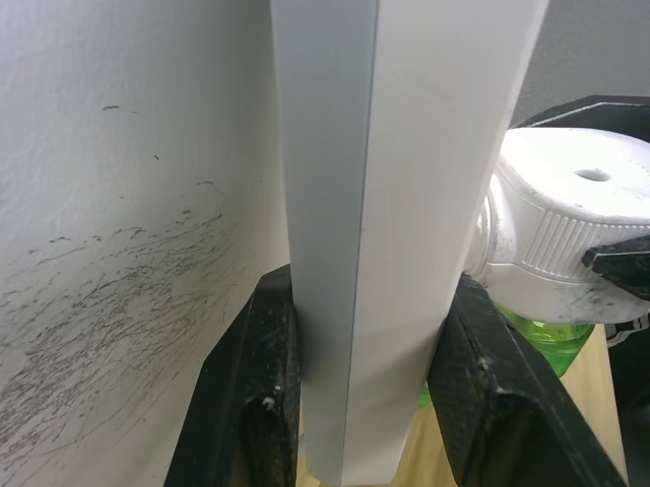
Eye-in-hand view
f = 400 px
The front-to-back separation from the spot at (x=276, y=334) back to the spot at (x=143, y=237) is 1.0 inches.
The front-to-back separation from the spot at (x=216, y=375) back to the heater at (x=570, y=222) is 0.9 inches.
As the crow flies, the heater at (x=570, y=222) to the spot at (x=216, y=375) is 3.0 inches.
The spot at (x=400, y=379) lies at roughly 3.1 inches from the camera.
The distance between the lens and the spot at (x=48, y=22) is 2.4 inches.
